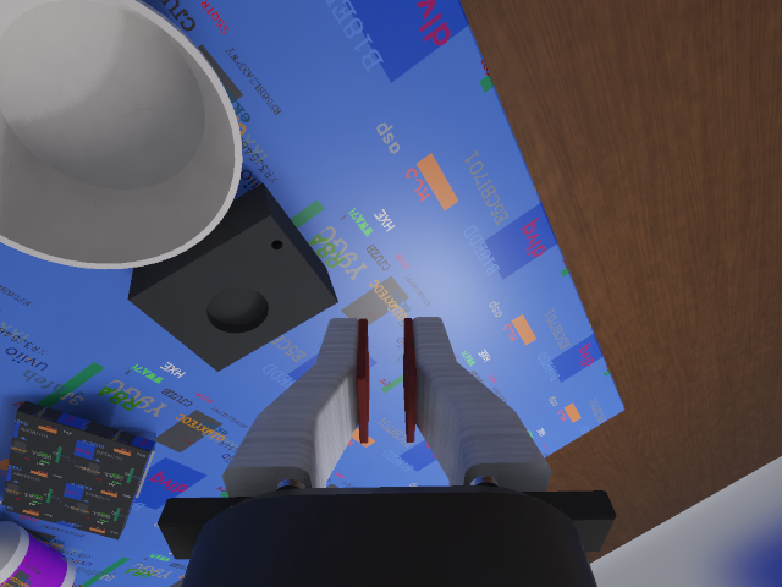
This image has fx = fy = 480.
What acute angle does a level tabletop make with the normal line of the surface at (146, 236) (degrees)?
10
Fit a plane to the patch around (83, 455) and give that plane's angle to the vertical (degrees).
71
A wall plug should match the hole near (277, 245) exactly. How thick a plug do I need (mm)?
7
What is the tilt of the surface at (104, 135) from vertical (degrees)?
90
